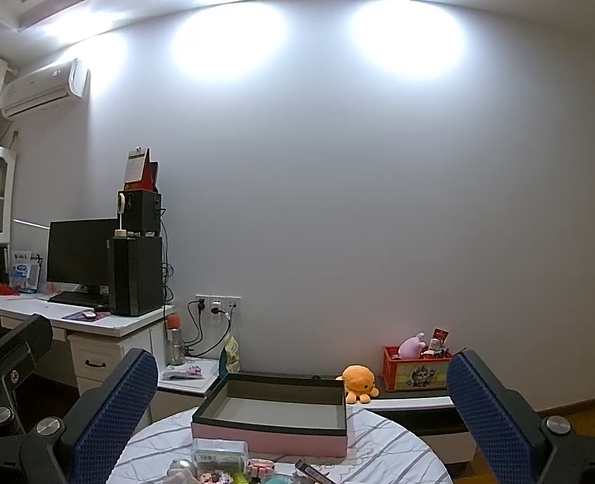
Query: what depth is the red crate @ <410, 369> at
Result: 1.4 m.
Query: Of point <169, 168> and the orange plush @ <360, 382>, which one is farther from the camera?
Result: Point <169, 168>.
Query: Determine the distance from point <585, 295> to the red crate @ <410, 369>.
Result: 1.2 m.
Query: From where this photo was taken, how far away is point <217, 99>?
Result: 1.7 m.
